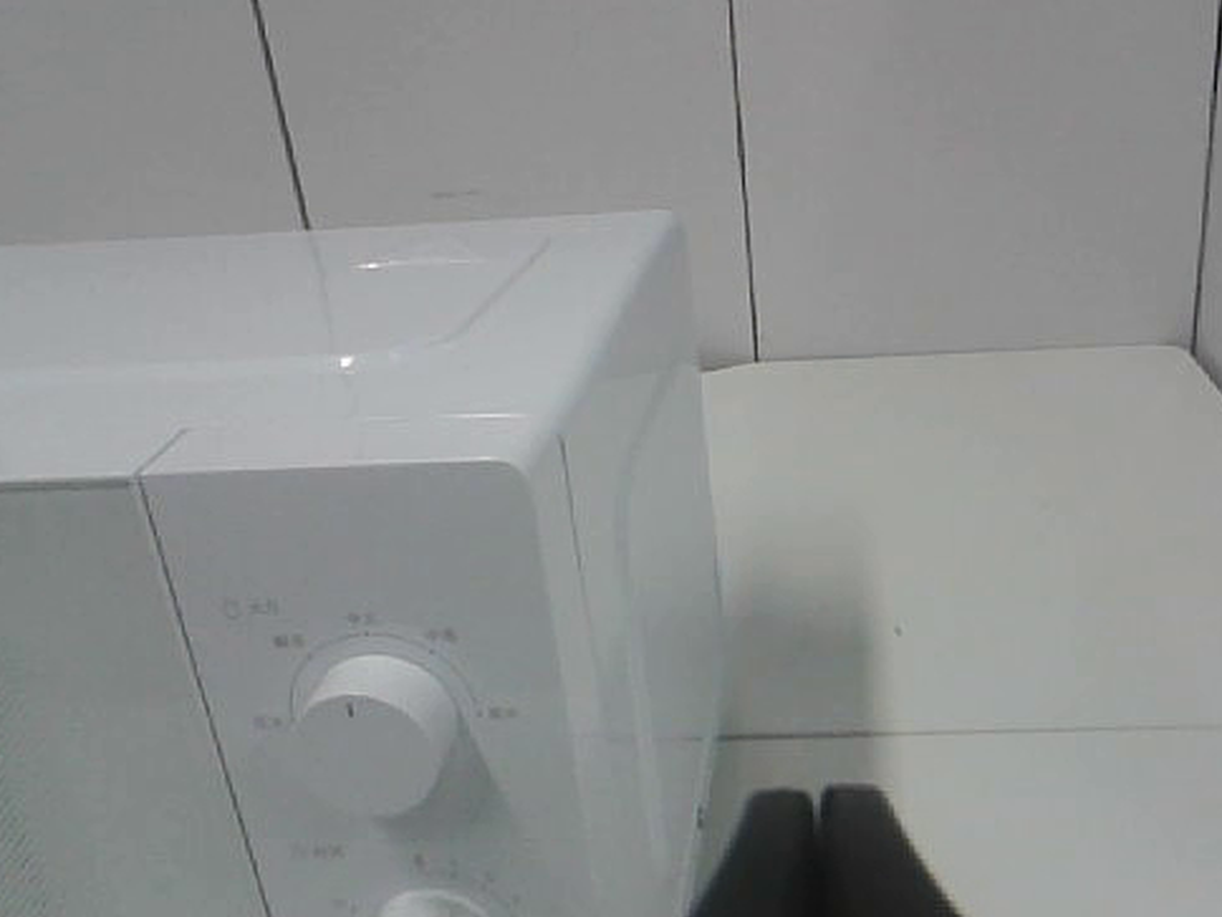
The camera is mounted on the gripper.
Left or right: which direction should I push the timer knob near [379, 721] to widen its gap from the photo's centre line?
Answer:
Left
If this photo were cropped to just its right half, would most of the microwave near [352, 589] survive the crop?
Answer:
No
If this image were displayed normally, would the timer knob show up on the left or right half?
Answer:
Left
